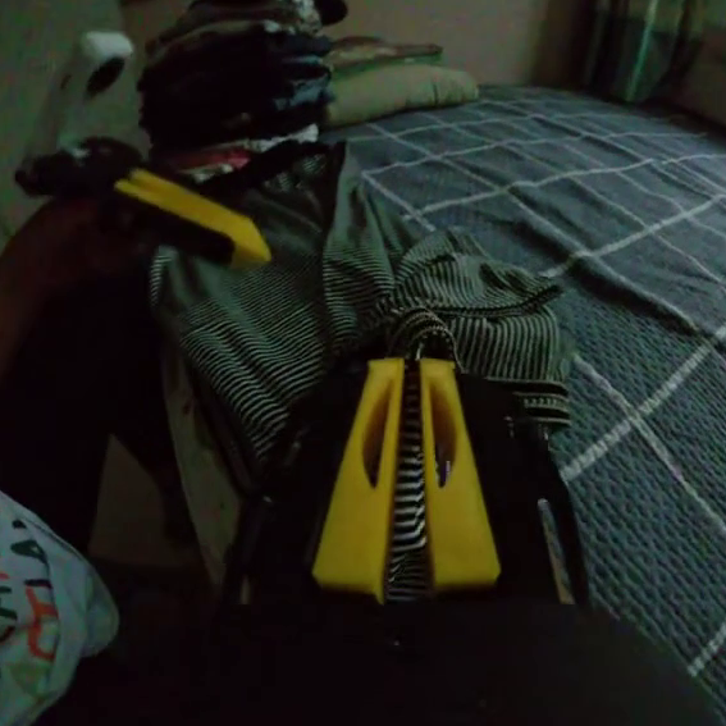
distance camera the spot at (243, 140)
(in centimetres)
Depth: 90.0 centimetres.
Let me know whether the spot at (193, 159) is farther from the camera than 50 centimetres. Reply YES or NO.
YES
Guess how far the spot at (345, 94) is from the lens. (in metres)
Somewhere near 1.079 metres.
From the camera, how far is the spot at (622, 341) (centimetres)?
The camera is 42.8 centimetres from the spot at (622, 341).
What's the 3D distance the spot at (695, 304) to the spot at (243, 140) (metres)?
Just about 1.164 metres.
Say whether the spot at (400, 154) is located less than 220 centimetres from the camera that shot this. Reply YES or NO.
YES
